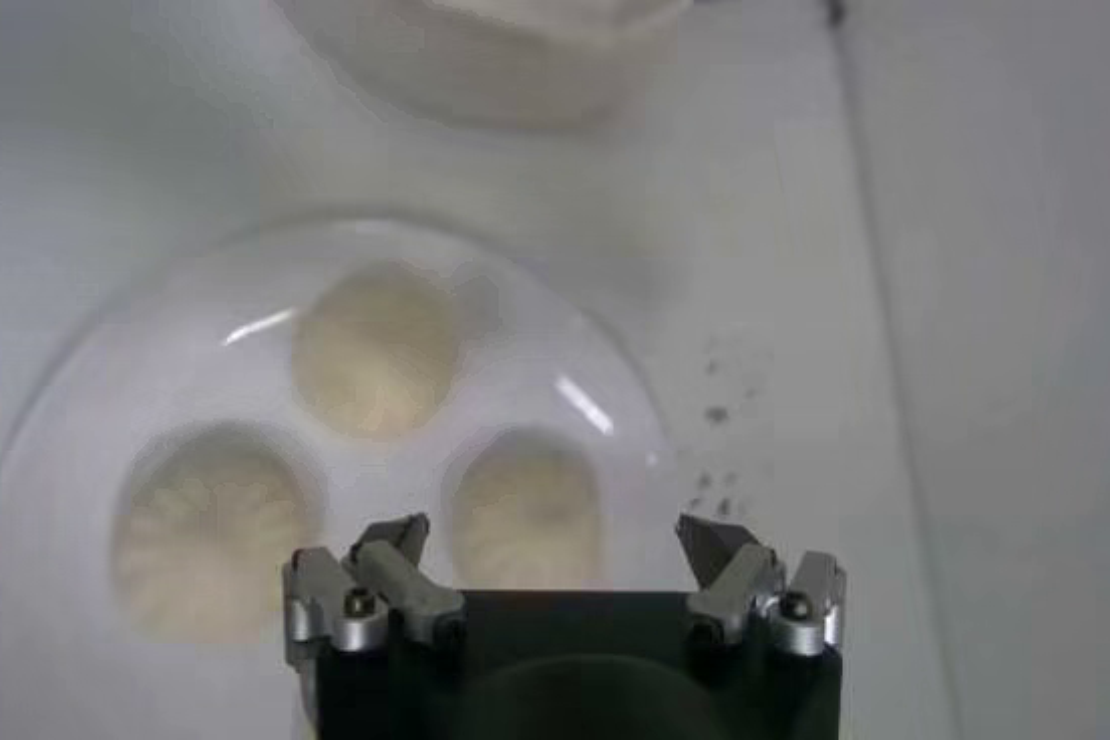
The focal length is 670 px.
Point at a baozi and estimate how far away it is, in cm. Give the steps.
Pixel: (377, 350)
Edges: (377, 262), (377, 439)
Apparent span = 439 − 262 = 177 px
Physical span ≈ 9.0 cm
Distance from the camera = focal length × physical span / apparent span = 670 × 9.0 / 177 = 34.1 cm
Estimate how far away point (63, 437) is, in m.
0.282
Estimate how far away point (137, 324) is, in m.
0.299
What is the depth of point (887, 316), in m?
0.472
